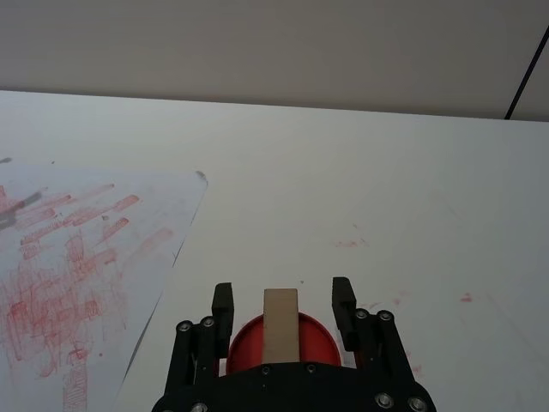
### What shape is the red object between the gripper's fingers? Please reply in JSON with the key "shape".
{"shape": "round"}

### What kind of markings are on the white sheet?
It is covered in reddish scribbles and strokes, with a few grey marks.

### Measure the surface at (265, 103) to the paper near (78, 258), straight line.
Looks like 26.3 centimeters.

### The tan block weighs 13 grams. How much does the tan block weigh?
13 grams

### What's the 3D distance the surface at (457, 129) to the surface at (230, 199)?
They're about 23.0 centimeters apart.

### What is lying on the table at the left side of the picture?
a sheet of paper

### I'd like the distance from the camera to the paper near (78, 258).
Roughly 25.9 centimeters from the viewpoint.

### How far back from the lens is the surface at (493, 56)?
Around 30.5 centimeters.

